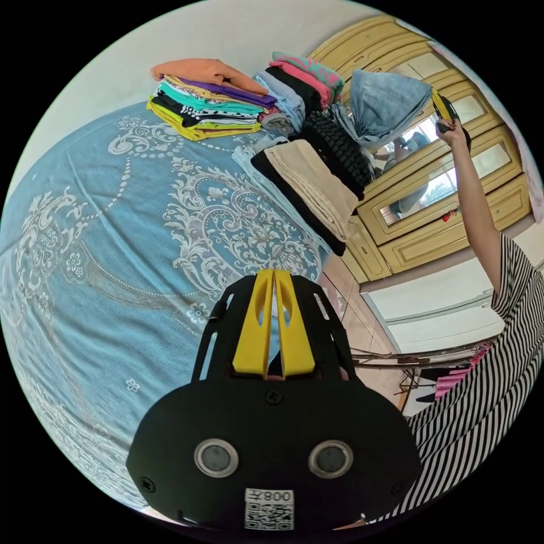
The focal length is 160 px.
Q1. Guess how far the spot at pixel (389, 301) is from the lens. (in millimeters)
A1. 1582 millimeters

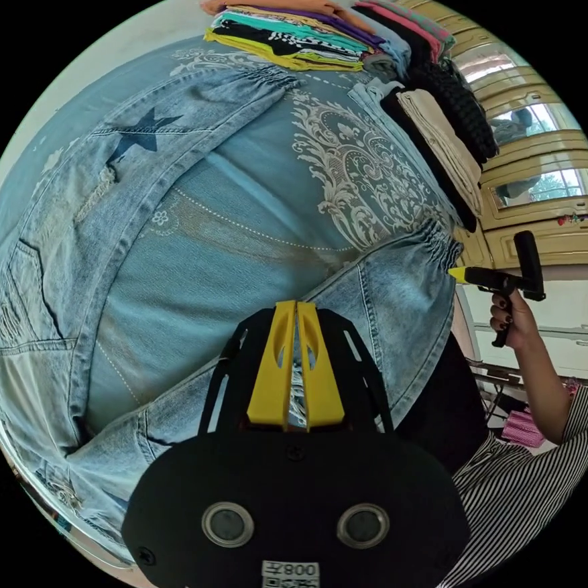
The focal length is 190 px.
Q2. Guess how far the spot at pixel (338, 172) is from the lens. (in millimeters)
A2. 264 millimeters

